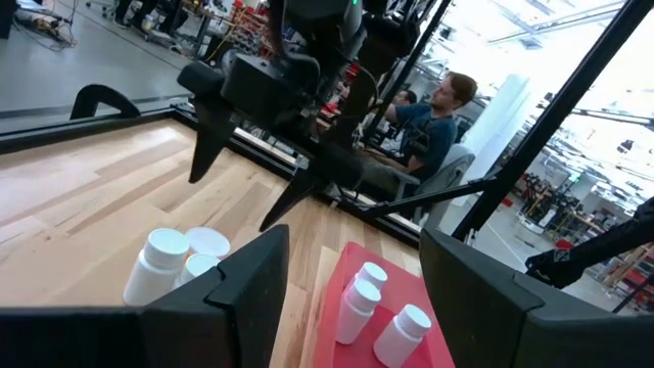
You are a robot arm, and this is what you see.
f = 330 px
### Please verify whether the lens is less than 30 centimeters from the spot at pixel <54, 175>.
nope

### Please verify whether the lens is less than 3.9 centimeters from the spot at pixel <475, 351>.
nope

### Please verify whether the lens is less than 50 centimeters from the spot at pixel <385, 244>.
nope

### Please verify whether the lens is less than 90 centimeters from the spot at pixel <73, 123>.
yep

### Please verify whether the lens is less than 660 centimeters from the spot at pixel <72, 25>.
yep

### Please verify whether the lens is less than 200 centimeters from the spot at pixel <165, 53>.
nope

